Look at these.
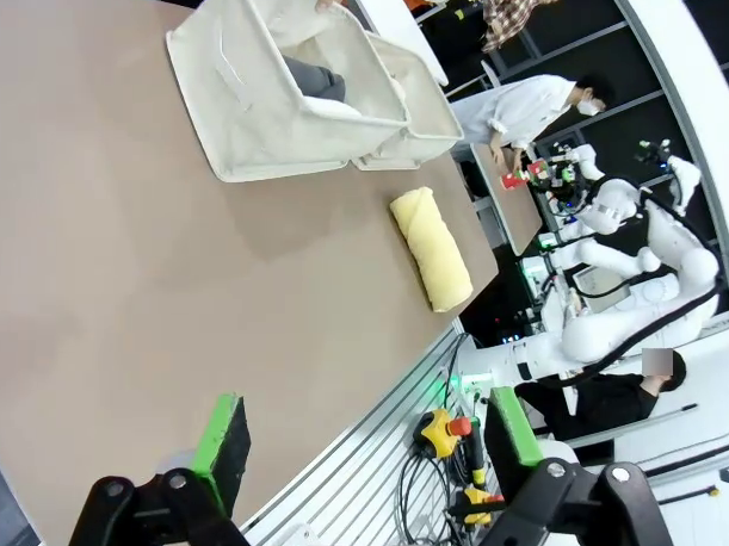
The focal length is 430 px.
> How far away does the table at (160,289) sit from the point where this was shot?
0.346 m
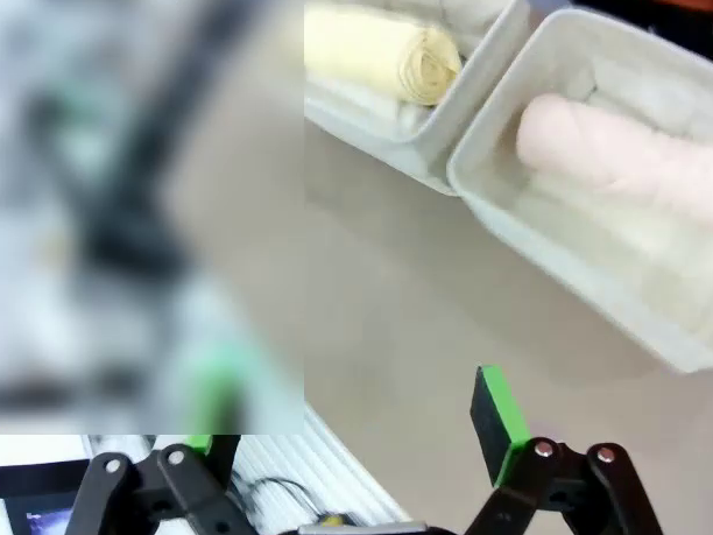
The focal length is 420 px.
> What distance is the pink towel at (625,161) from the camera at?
0.302 m
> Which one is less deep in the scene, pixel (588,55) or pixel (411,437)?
pixel (588,55)
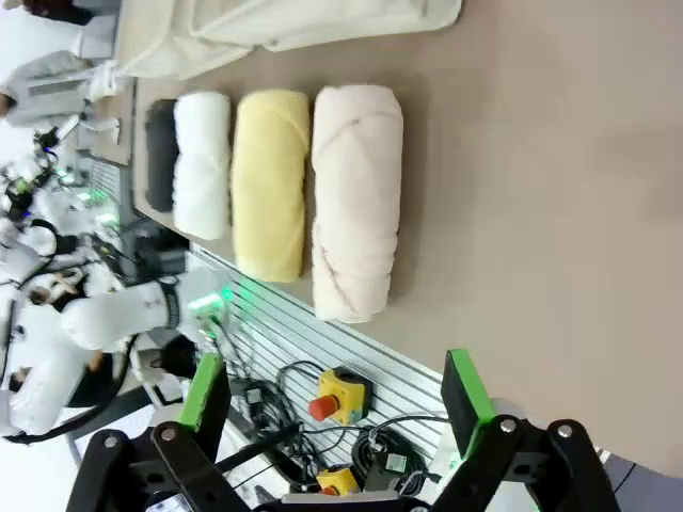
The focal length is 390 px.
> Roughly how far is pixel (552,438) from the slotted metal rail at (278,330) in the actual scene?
0.735 m
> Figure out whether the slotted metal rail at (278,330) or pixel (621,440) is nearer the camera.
pixel (621,440)
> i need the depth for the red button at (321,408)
0.593 m
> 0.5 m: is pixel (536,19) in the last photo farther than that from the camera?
no
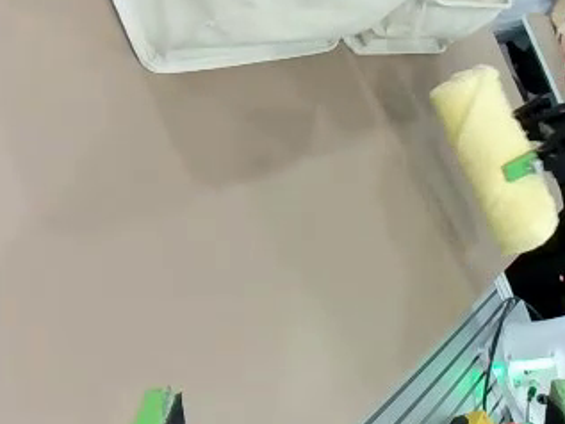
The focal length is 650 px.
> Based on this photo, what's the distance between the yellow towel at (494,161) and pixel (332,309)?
0.274 m
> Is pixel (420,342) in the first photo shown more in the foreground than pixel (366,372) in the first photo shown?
no
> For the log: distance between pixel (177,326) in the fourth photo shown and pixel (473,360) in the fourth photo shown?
0.703 m
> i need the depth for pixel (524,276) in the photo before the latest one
0.284 m
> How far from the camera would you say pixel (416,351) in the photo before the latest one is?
0.371 m
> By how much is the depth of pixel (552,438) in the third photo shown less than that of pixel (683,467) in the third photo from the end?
0.184 m
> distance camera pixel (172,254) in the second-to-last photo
2.203 m
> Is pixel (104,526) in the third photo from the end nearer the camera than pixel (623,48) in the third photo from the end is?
yes
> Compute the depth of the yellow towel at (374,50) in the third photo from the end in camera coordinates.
0.378 m
